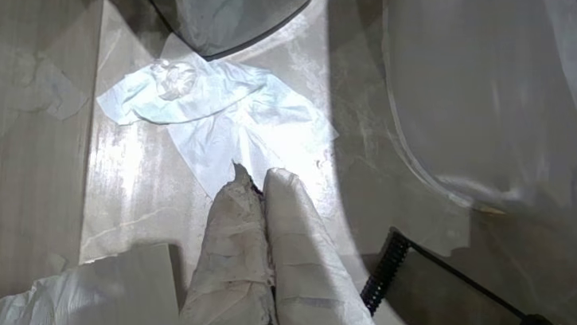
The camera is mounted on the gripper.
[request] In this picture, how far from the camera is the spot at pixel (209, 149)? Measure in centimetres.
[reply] roughly 58.4 centimeters
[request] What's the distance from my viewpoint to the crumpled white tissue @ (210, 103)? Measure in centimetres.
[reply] roughly 58.9 centimeters
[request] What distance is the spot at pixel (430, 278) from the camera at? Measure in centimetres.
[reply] roughly 60.9 centimeters
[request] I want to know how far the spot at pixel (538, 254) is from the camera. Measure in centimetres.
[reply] roughly 63.9 centimeters
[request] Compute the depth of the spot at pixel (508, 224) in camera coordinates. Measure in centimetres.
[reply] roughly 64.2 centimeters
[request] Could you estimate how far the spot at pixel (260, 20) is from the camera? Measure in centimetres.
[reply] roughly 54.5 centimeters
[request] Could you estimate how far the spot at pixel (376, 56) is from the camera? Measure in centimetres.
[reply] roughly 62.9 centimeters
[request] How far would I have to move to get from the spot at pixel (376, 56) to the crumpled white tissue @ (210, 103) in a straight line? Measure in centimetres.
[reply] roughly 19.6 centimeters
